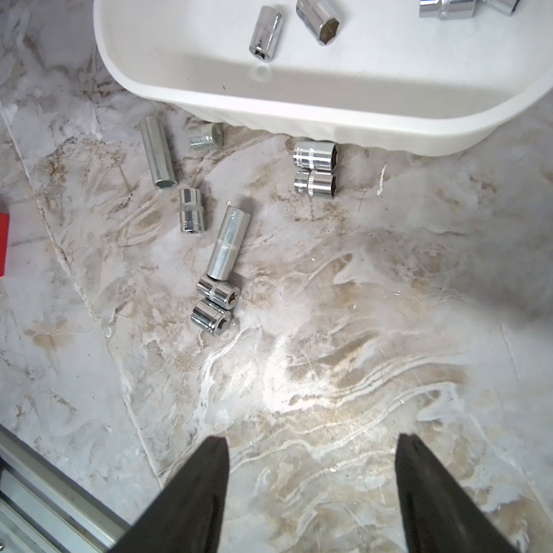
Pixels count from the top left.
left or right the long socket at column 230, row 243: Left.
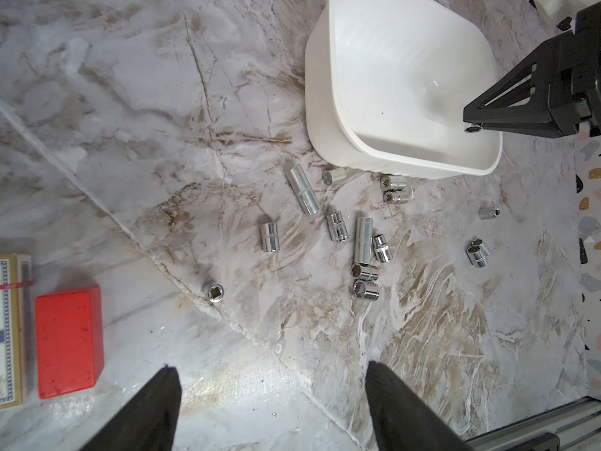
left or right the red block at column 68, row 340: Left.
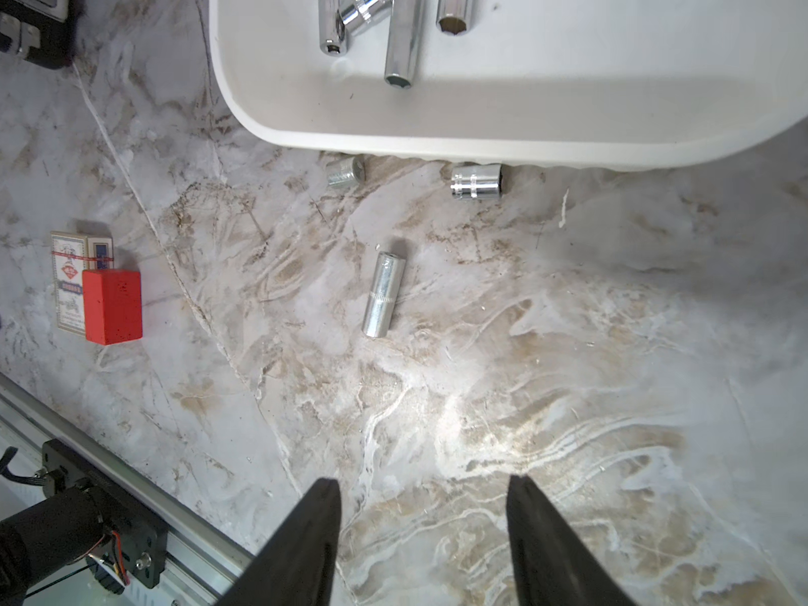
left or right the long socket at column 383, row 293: Left.
